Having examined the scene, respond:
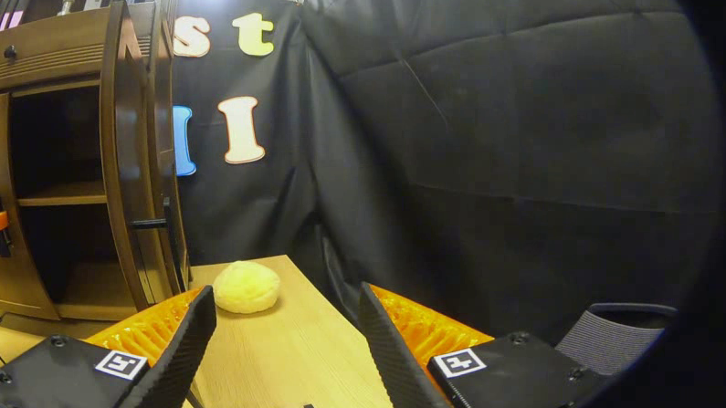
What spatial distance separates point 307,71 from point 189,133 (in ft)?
2.067

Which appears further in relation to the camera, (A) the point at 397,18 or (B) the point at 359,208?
(B) the point at 359,208

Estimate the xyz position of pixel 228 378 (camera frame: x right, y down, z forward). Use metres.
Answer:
(-0.214, 0.383, 0.419)

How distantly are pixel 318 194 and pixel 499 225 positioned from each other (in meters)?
0.791

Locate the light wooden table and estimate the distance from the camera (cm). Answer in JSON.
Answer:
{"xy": [285, 360], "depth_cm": 49.2}

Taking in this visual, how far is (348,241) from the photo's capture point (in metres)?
1.086

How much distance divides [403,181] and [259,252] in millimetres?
806

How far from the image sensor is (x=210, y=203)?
1.115 metres

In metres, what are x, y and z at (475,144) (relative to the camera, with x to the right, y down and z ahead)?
(0.243, -0.130, 0.583)

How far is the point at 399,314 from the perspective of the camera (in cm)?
12.1

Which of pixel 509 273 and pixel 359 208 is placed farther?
pixel 359 208

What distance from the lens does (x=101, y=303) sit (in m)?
0.397

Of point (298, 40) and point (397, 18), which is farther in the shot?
point (298, 40)

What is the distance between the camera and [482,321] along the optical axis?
24.49 inches

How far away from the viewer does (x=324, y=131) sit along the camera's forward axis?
112.2 cm

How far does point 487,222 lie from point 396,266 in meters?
0.410

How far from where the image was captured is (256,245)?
1.260 meters

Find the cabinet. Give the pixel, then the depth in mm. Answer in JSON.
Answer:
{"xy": [57, 59], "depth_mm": 211}

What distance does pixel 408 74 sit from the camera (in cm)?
70.1
